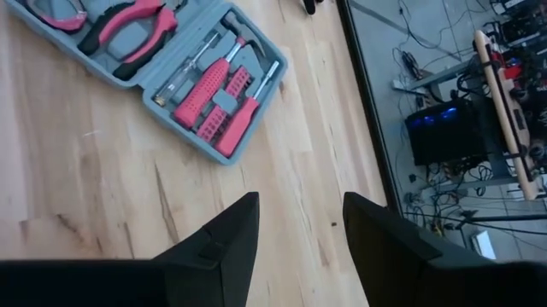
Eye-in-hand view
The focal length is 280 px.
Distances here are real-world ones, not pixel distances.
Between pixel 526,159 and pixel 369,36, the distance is 1.512 m.
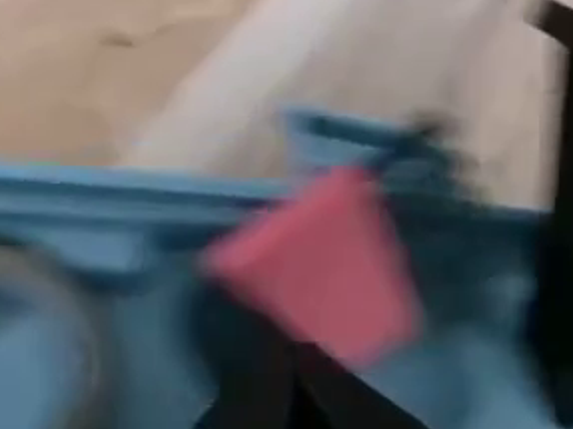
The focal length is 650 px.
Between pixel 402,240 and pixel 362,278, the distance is 0.042 m.
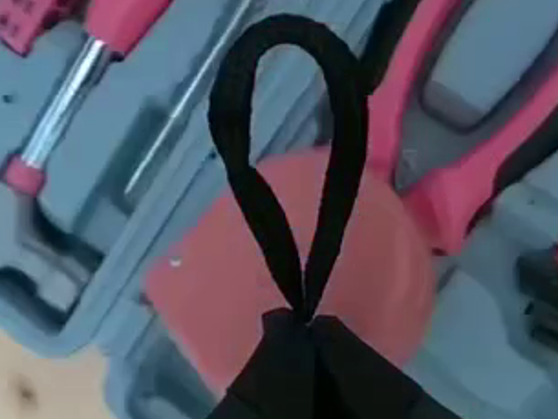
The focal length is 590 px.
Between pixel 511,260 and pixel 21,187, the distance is 0.139 m.
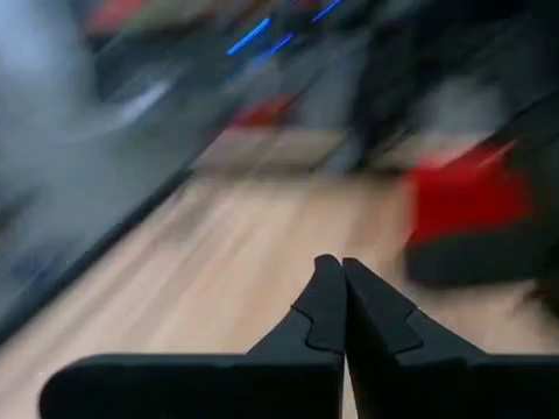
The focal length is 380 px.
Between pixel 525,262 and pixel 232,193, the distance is 0.558 m.
